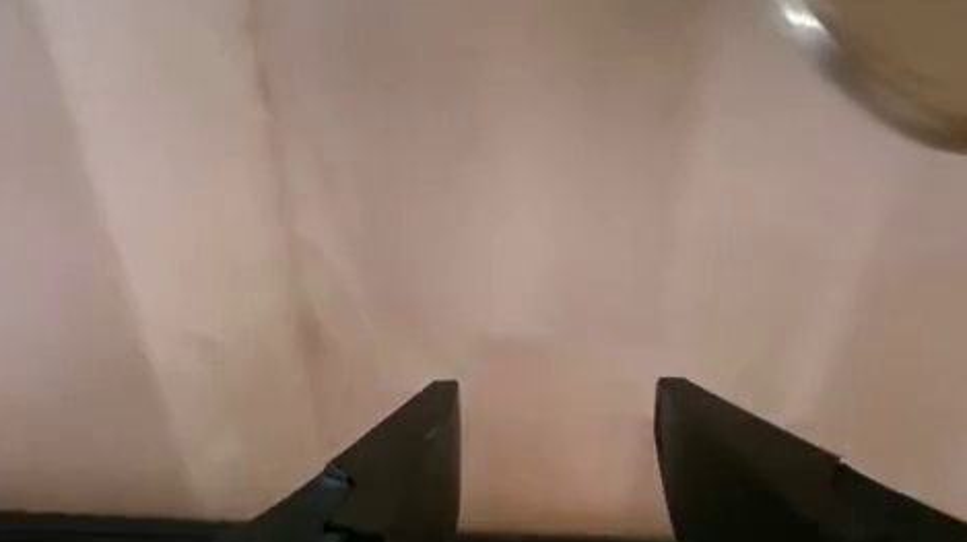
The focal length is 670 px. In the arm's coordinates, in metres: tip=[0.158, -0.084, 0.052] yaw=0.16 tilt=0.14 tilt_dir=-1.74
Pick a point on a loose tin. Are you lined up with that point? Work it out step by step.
Loose tin: pixel (945, 34)
Going straight down, the gripper lands at: (540, 256)
Error right in the picture ≈ 0.078 m
Error up in the picture ≈ 0.052 m
Picture right, in the arm's axes = (cos(yaw), sin(yaw)) = (cos(0.16), sin(0.16)) = (0.987, 0.159)
Picture up, in the arm's axes = (-sin(yaw), cos(yaw)) = (-0.159, 0.987)
Move = error right × picture right + error up × picture up = 0.078 × (0.987, 0.159) + 0.052 × (-0.159, 0.987) = (0.069, 0.064) m
Goal = tip + move = (0.158, -0.084) + (0.069, 0.064) = (0.227, -0.020) m
Distance to move = √(0.069² + 0.064²) = 0.094 m
Lined up (within 0.02 m)? 0.094 ≥ 0.02, so no
